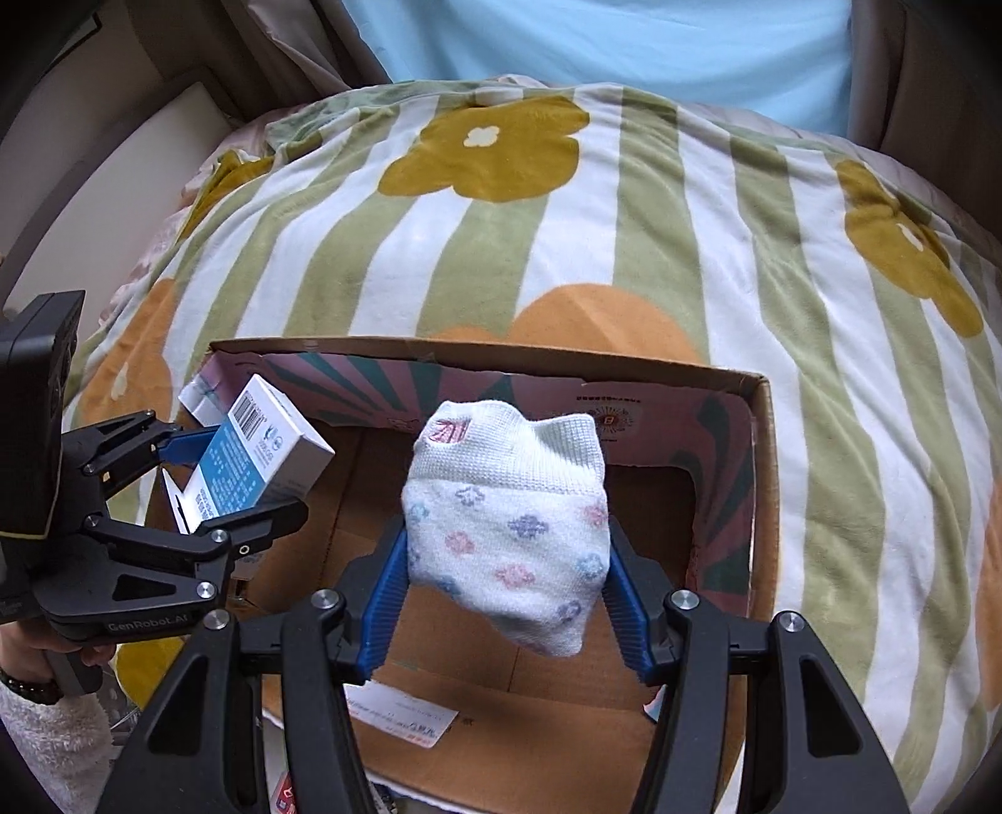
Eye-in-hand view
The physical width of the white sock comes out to 2.2 inches.
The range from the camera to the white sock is 3.9 inches.
